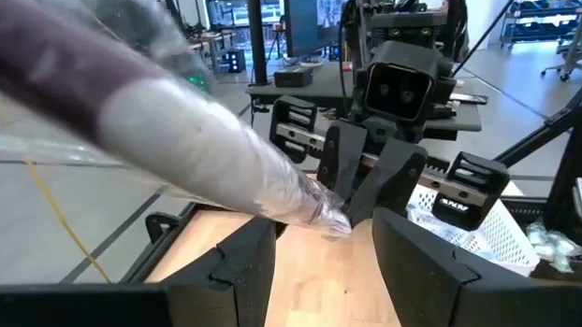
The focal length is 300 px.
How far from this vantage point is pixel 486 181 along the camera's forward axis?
0.709 ft

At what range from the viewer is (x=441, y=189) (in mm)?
226

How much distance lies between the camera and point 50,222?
2178 millimetres

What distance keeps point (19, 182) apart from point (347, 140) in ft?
11.90

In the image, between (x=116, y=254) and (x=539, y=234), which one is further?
(x=116, y=254)

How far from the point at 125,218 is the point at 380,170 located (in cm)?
237.0

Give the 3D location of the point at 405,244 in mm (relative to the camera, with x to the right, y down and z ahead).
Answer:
(30, 21, 78)

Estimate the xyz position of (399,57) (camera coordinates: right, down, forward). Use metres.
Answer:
(0.078, -0.077, 0.219)

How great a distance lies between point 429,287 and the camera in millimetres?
68

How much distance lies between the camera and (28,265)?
1.79 m

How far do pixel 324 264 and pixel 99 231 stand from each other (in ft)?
6.80

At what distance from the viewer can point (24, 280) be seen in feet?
5.53

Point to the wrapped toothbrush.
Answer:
[198,154]

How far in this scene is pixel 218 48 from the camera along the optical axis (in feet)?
17.81

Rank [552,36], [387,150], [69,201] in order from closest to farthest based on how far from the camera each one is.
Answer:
1. [387,150]
2. [69,201]
3. [552,36]

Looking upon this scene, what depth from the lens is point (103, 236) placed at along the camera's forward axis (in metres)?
2.00

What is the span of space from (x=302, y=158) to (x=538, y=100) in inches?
179.05

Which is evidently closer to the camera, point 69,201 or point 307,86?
point 307,86
